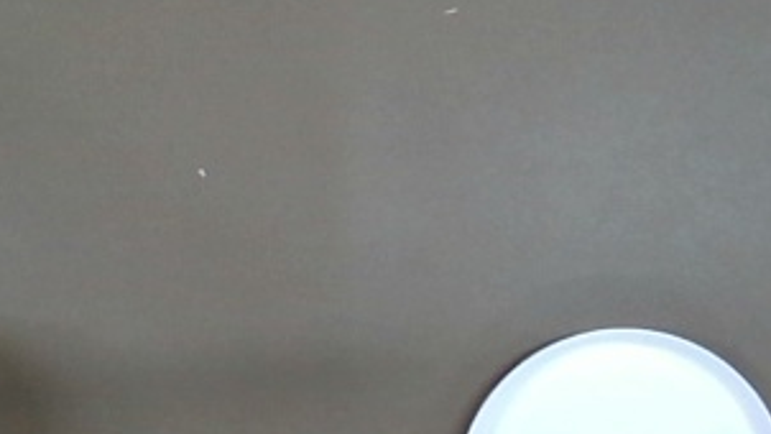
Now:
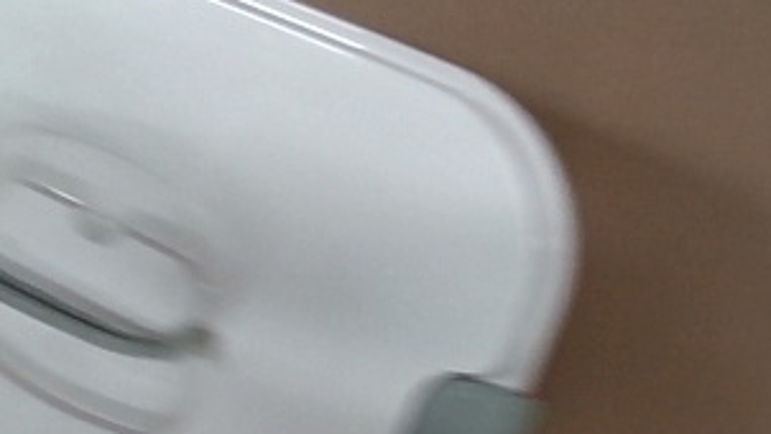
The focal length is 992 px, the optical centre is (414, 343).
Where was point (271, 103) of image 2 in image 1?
out of view
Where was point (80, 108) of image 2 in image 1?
out of view
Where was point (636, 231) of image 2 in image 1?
out of view
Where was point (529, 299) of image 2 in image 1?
out of view
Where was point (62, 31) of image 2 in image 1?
out of view
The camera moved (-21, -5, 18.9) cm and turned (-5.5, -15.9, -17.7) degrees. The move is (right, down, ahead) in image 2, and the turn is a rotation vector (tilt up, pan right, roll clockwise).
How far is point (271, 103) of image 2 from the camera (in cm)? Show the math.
Same point in image 1: out of view, so can't triangulate
Estimated depth ≈ 33.3 cm
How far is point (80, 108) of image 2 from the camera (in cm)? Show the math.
Same point in image 1: out of view, so can't triangulate
Estimated depth ≈ 36.1 cm
